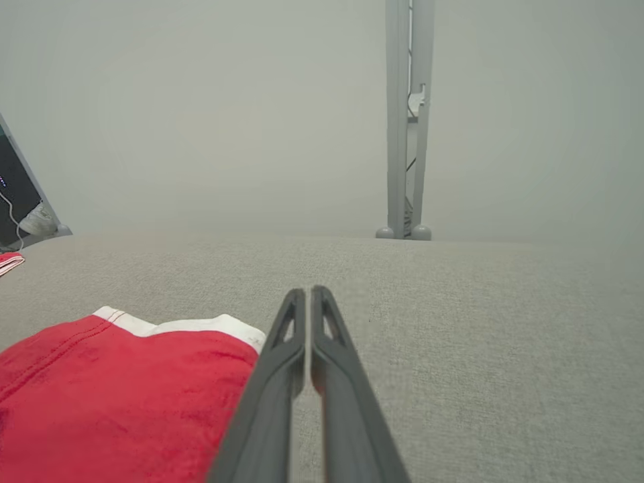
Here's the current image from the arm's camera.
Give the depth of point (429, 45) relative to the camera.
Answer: Approximately 55.5 cm
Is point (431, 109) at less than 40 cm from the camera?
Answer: No
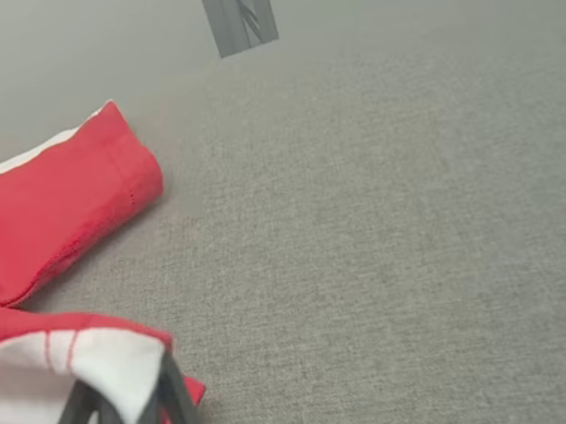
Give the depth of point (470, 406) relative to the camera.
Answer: Approximately 18.2 cm
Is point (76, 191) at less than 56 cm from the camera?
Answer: Yes
